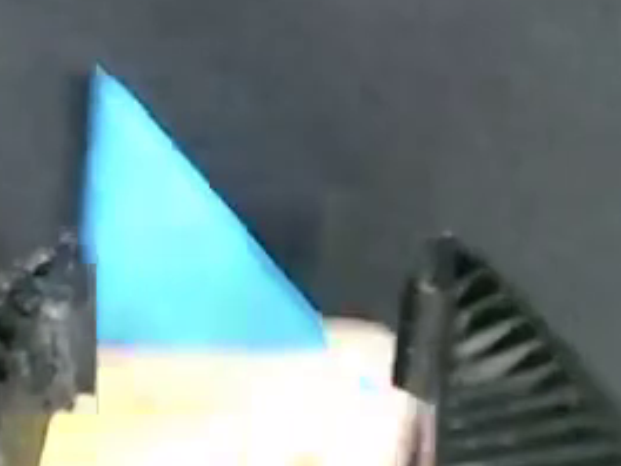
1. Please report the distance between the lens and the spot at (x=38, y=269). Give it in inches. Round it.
Somewhere near 5 in.
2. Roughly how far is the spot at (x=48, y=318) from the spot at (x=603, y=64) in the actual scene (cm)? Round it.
I'd say 9 cm.
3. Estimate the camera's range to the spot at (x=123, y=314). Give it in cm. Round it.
Maybe 15 cm.
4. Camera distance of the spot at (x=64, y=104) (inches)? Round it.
Its depth is about 5 in.
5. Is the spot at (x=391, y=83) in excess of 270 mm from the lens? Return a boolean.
false
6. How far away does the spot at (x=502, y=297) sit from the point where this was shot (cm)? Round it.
Depth: 12 cm.
